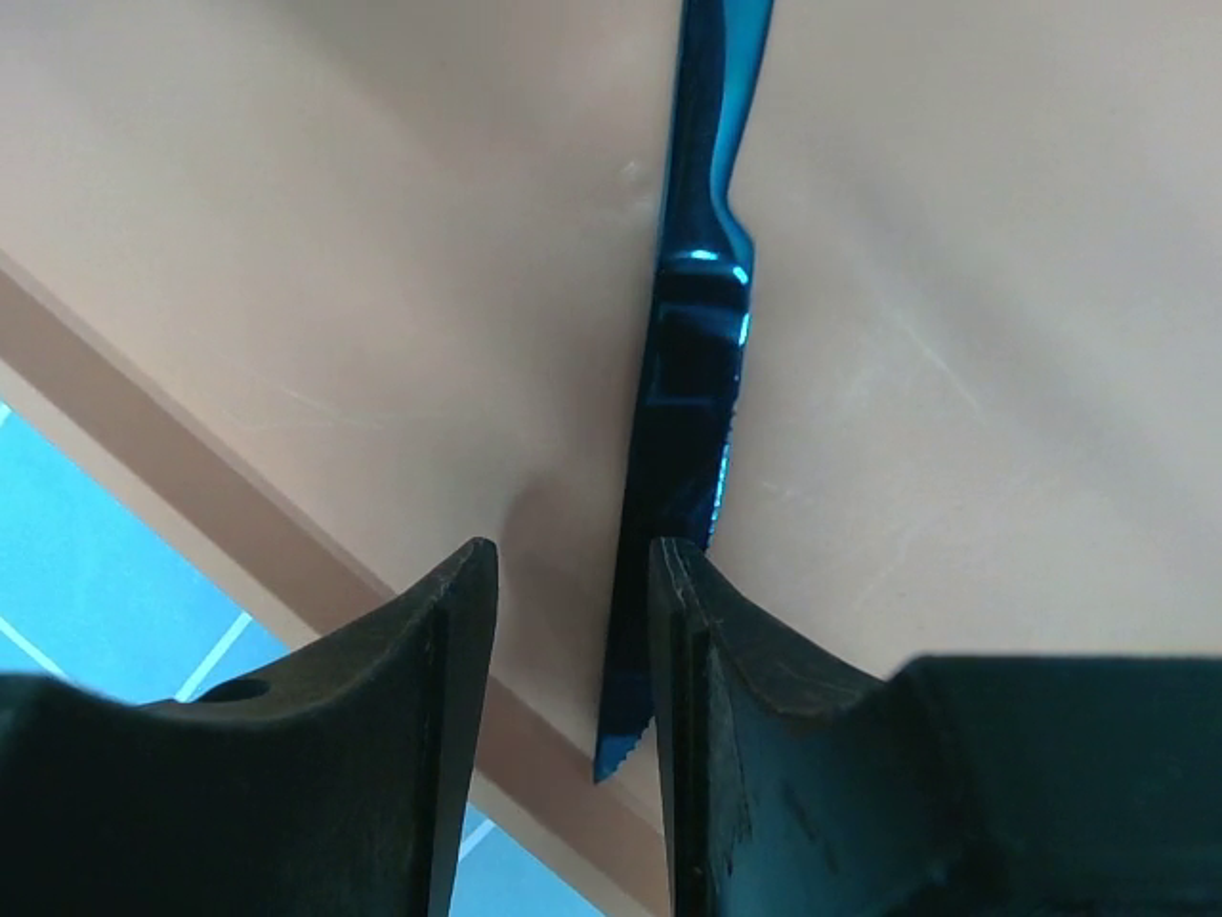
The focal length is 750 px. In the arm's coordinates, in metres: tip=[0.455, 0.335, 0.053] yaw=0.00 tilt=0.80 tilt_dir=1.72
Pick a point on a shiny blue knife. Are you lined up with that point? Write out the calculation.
Shiny blue knife: pixel (707, 253)
Spot straight below the gripper: (579, 541)
Offset right in the image ≈ 0.026 m
Offset up in the image ≈ 0.058 m
Image right, in the arm's axes = (cos(yaw), sin(yaw)) = (cos(0.00), sin(0.00)) = (1.000, 0.000)
Image up, in the arm's axes = (-sin(yaw), cos(yaw)) = (0.000, 1.000)
Move = offset right × image right + offset up × image up = 0.026 × (1.000, 0.000) + 0.058 × (0.000, 1.000) = (0.026, 0.058) m
New position = tip + move = (0.455, 0.335) + (0.026, 0.058) = (0.481, 0.393) m
Length of the move = √(0.026² + 0.058²) = 0.064 m
Lined up (within 0.02 m)? 0.064 ≥ 0.02, so no
